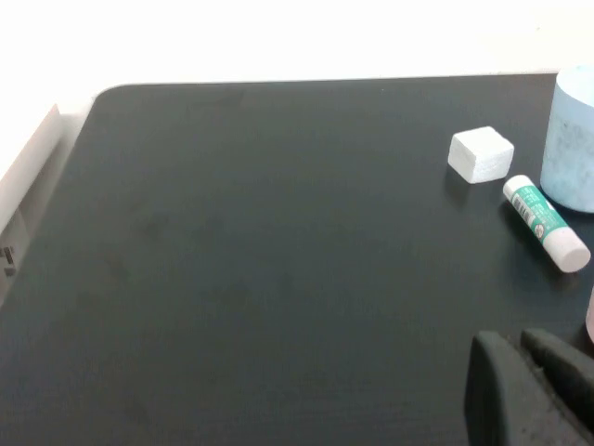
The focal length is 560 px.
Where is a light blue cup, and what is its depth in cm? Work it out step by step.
Location: (568, 162)
Edges: (567, 70), (567, 206)
Apparent size = 206 - 70 = 136 px
Real size: about 10.0 cm
Distance = focal length * real size / apparent size = 560 * 10.0 / 136 = 41.2 cm
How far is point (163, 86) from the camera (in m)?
0.593
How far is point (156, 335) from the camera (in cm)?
32.5
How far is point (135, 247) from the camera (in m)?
0.386
